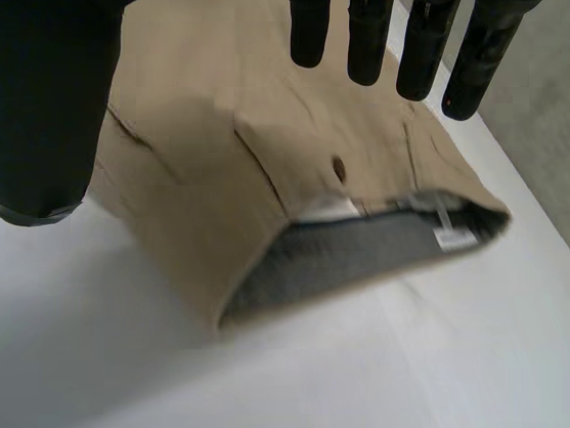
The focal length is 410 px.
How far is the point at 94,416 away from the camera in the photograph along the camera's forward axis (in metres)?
0.133

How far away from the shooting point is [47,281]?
0.145 m

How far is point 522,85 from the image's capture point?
2.185 ft

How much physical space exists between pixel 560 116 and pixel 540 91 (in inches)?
2.08

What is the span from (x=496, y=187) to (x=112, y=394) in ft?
1.749

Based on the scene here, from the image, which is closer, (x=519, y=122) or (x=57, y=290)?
(x=57, y=290)

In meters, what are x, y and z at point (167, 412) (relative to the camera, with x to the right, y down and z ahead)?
(-0.042, 0.071, 0.147)

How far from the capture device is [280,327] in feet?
0.647

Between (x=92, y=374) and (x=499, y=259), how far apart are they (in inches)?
15.55

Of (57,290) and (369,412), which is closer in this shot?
(57,290)

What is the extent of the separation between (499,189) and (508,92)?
248 millimetres

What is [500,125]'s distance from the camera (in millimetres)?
695

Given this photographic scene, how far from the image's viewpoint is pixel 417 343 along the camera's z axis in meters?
0.254

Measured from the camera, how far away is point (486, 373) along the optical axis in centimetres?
28.6

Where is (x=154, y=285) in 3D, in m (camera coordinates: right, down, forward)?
(-0.054, 0.029, 0.168)

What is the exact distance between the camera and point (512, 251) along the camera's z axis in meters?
0.448

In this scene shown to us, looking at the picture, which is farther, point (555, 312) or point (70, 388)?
point (555, 312)
